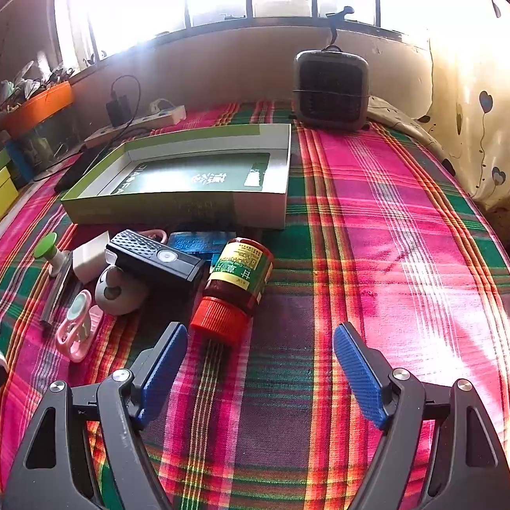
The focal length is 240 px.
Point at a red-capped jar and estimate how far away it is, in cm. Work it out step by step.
Pixel: (232, 293)
Endpoints: (208, 279), (259, 300)
Size in the image = sqrt((259 - 208)^2 + (300 - 279)^2) = 55 px
Physical size: about 3.0 cm
Distance = focal length * physical size / size in the image = 240 * 3.0 / 55 = 13.1 cm
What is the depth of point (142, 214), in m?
0.194
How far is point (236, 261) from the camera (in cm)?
12.9
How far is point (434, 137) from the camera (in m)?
0.369
